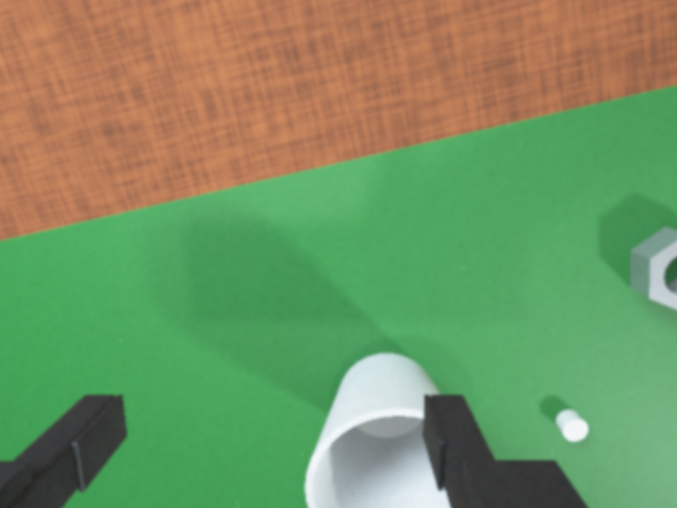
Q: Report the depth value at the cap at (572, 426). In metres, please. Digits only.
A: 0.293
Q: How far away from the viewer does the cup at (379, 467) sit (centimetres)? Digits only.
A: 28.4
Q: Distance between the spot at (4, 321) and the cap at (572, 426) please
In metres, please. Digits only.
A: 0.351
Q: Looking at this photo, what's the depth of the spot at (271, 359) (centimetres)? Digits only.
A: 30.3
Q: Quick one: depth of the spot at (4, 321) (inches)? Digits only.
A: 12.0
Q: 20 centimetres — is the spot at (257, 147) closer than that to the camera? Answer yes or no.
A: No
